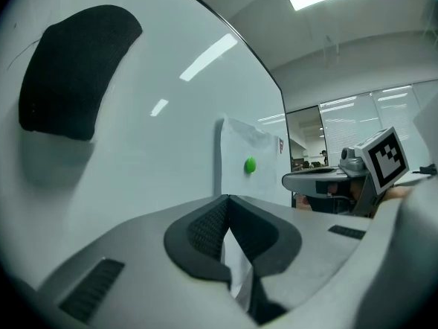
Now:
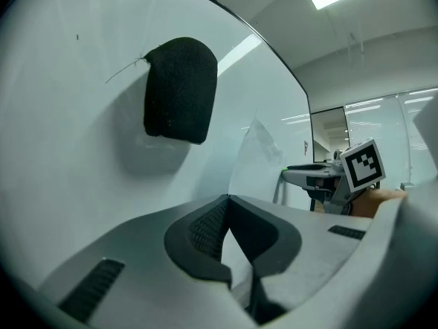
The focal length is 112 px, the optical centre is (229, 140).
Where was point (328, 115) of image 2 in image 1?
[303, 114]
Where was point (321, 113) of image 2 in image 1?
[296, 112]
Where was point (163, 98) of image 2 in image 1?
moved
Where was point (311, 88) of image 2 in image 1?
[287, 89]
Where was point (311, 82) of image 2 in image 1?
[287, 83]
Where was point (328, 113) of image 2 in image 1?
[303, 112]
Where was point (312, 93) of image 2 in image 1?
[288, 93]
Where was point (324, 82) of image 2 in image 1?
[300, 82]
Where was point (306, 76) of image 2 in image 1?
[282, 77]
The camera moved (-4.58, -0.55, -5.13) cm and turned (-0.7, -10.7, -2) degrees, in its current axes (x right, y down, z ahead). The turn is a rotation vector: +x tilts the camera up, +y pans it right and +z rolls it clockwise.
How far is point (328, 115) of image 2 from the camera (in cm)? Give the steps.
In image 1: (303, 114)
Lens distortion: too large to triangulate
Depth ≈ 196.7 cm
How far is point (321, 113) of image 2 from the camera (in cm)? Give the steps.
In image 1: (296, 112)
Lens distortion: too large to triangulate
Depth ≈ 203.1 cm
